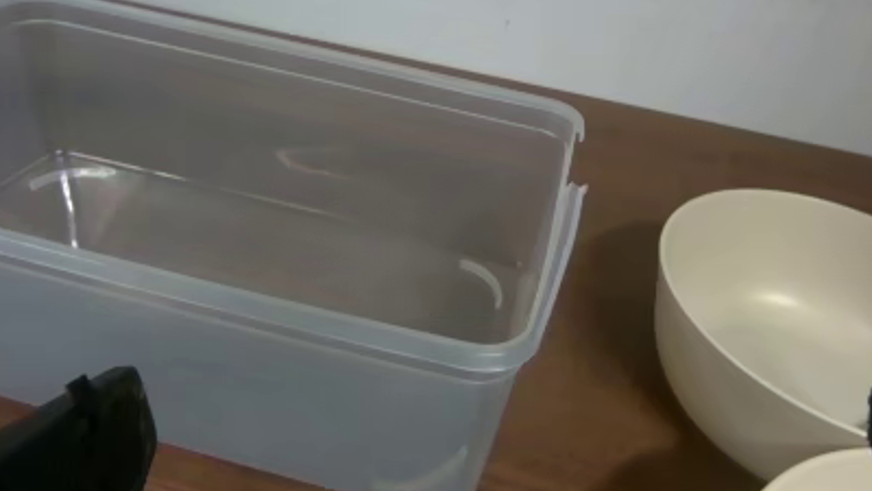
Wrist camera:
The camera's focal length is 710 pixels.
Query: need to line the fingers up with the container seen at (234, 210), which way, left or right?
Result: Left
Query: What's the z-distance of the container seen at (234, 210) from the camera? Round it.
Result: 0.40 metres
